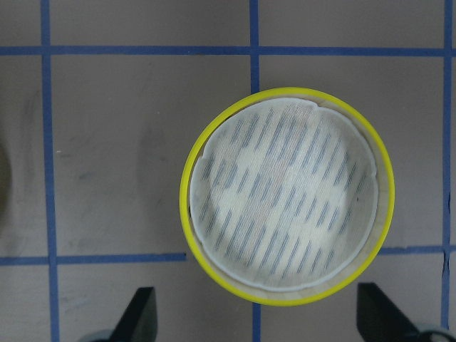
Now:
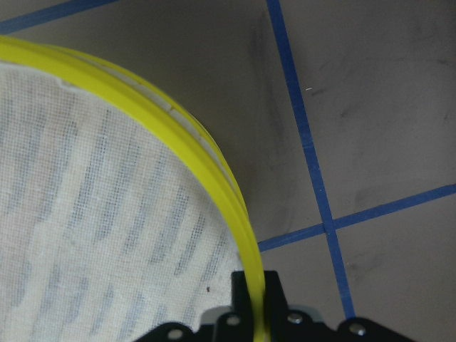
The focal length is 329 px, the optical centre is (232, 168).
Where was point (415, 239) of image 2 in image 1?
[120, 289]
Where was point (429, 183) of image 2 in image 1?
[139, 248]
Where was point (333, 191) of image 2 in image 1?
[62, 233]
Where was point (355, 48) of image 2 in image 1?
[99, 133]
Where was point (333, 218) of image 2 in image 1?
[58, 254]
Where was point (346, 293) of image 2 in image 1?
[56, 320]
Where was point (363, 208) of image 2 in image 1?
[83, 253]
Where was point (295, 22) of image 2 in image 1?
[59, 103]
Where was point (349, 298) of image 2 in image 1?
[58, 325]
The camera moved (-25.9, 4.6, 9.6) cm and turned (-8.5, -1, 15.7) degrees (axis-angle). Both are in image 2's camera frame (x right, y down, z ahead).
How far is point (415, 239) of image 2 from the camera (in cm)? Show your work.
Same point in image 1: (120, 289)
Lens distortion: small
With the camera's turn undone = (120, 289) rotated by (8.5, 1, -15.7) degrees = (160, 259)
Parallax in x = 160 - 415 = -255 px
Pixels from centre = 160 - 232 = -72 px
Depth = (focal length × move right - pixels from centre × move ahead) / parallax = (329 × (-25.9) - (-72) × 9.6) / (-255) = (-8521.1 - (-691.2)) / (-255) = -7829.9 / (-255) = 30.7 cm
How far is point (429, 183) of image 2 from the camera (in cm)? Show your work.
Same point in image 1: (139, 248)
Lens distortion: small
With the camera's turn undone = (139, 248) rotated by (8.5, 1, -15.7) degrees = (165, 219)
Parallax in x = 165 - 429 = -264 px
Pixels from centre = 165 - 232 = -67 px
Depth = (focal length × move right - pixels from centre × move ahead) / parallax = (329 × (-25.9) - (-67) × 9.6) / (-264) = (-8521.1 - (-643.2)) / (-264) = -7877.9 / (-264) = 29.8 cm
